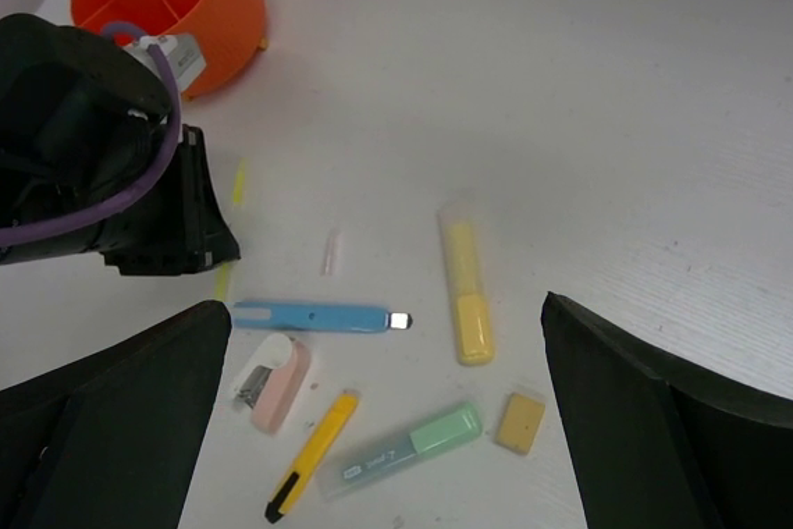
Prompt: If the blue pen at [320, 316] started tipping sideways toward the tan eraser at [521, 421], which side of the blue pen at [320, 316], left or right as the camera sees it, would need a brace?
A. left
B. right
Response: B

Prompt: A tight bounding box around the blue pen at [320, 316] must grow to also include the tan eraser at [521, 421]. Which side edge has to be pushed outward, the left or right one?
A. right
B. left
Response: A

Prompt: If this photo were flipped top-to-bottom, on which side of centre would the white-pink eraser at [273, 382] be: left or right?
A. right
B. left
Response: B

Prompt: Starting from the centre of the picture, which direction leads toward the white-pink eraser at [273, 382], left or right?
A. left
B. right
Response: A

